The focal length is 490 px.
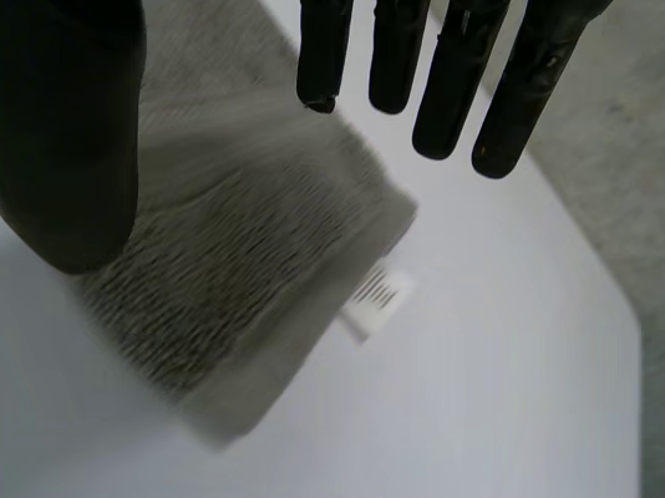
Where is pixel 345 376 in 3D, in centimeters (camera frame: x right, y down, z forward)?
(0.5, 5.4, 21.1)

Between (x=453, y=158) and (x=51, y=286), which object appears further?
(x=453, y=158)

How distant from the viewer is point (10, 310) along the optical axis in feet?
0.448

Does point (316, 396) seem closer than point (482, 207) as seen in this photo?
Yes

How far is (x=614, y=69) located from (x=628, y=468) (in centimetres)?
41.8

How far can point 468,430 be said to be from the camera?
0.256 meters

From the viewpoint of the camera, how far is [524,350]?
344 millimetres

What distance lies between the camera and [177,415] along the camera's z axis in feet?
0.512

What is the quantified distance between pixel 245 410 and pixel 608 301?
0.517 meters

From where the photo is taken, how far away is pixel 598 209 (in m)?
0.611

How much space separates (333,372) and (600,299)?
444 millimetres

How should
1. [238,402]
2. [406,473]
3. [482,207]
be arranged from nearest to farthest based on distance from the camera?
[238,402]
[406,473]
[482,207]

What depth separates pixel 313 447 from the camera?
7.25 inches

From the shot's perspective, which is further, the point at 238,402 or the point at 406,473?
the point at 406,473

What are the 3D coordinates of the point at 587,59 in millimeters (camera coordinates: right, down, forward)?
(294, -220, 563)

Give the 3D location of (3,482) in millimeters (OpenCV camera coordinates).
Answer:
(-80, 57, 118)

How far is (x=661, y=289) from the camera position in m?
0.605

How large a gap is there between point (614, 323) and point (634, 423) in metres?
0.125

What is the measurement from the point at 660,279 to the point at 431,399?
0.500m

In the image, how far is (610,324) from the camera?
52.7 centimetres

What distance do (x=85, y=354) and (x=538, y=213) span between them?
485 millimetres

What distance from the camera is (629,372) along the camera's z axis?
1.637ft

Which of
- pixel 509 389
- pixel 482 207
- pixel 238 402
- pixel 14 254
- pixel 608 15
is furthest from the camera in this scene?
pixel 608 15
